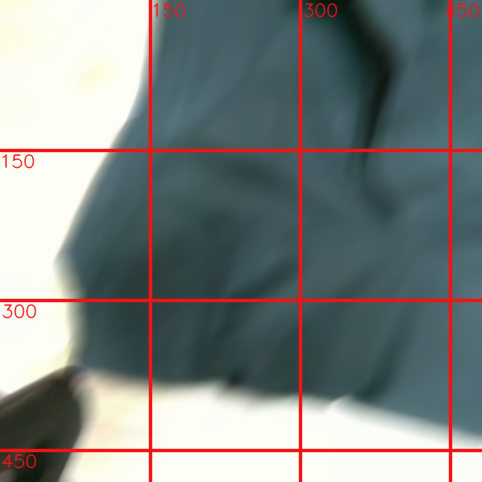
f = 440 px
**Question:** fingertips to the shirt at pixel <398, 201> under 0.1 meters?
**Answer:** No.

